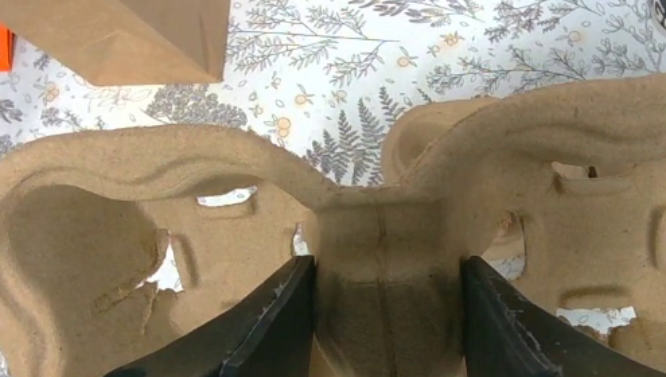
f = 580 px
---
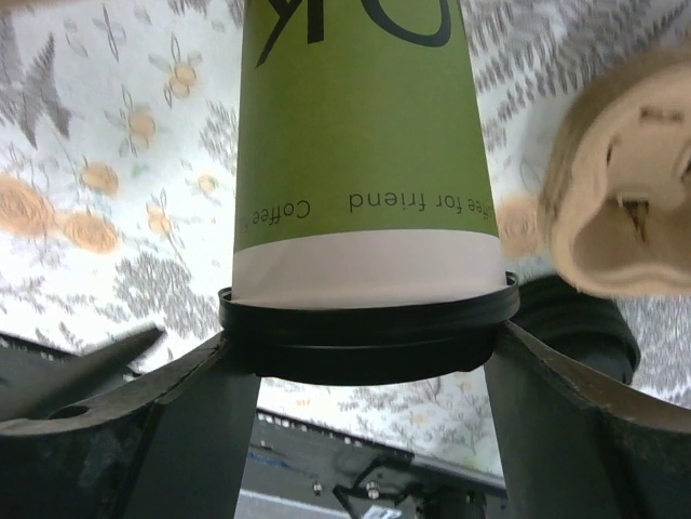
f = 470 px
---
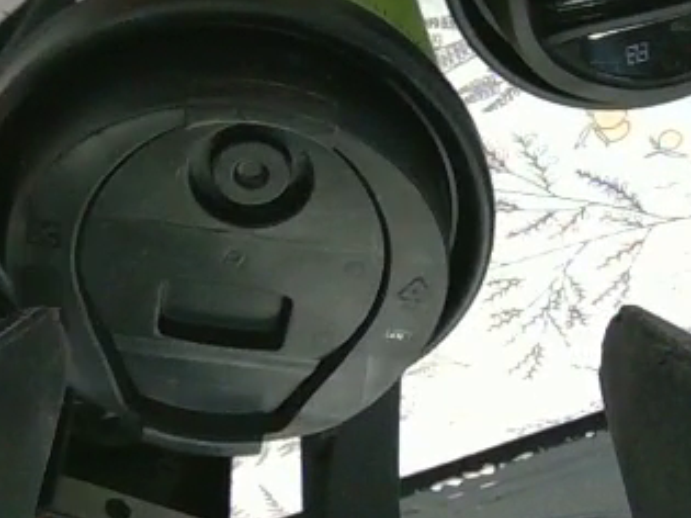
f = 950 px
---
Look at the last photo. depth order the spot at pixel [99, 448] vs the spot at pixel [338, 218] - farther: spot at pixel [99, 448]
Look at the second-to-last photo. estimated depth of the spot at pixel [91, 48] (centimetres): 22.3
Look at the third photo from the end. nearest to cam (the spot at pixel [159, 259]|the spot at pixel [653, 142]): spot at pixel [653, 142]
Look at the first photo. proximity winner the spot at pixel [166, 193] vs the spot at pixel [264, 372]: spot at pixel [264, 372]
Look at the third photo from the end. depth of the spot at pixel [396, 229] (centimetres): 12.9
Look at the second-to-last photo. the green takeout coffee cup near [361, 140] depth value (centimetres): 10.6
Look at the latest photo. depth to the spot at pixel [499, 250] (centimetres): 30.5
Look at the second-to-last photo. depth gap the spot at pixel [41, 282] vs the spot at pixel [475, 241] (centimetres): 20.1
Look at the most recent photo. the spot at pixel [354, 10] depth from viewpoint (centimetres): 13.4
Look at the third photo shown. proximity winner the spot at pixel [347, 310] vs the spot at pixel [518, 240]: spot at pixel [347, 310]
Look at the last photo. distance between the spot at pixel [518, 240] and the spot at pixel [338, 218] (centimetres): 17.4
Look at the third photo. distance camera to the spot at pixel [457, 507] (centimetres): 38.6
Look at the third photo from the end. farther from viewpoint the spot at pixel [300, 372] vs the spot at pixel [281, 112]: spot at pixel [281, 112]
